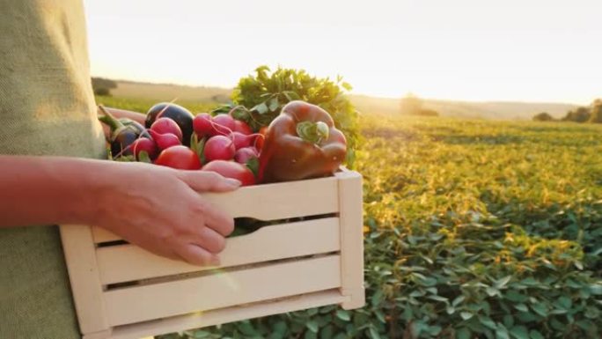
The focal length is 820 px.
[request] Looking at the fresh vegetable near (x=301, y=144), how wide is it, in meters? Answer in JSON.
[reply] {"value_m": 0.085}
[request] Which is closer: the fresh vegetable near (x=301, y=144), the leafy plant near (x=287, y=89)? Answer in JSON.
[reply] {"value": "fresh vegetable"}
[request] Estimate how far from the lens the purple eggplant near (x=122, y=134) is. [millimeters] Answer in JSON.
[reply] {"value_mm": 977}
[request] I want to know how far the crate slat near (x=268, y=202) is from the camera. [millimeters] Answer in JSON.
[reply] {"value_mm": 889}
